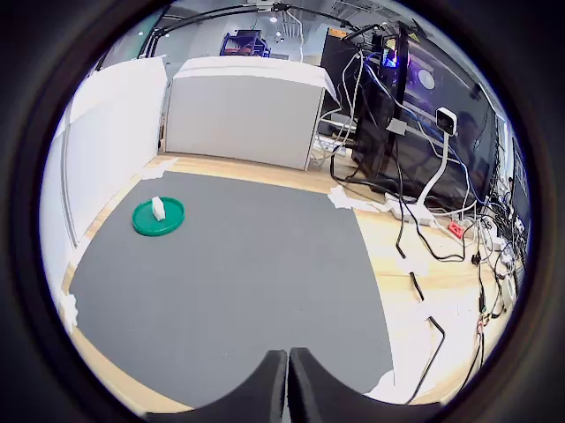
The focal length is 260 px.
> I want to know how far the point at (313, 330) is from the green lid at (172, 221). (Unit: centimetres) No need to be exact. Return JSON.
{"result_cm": 22}
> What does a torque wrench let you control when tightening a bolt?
How tightly it is turned.
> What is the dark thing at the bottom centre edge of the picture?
It is the black gripper of the robot or hand-held tool.
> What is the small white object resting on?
A round green plate or lid.
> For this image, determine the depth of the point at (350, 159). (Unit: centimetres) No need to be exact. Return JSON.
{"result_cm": 65}
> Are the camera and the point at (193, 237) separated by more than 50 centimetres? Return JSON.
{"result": false}
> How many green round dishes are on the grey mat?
Just one.
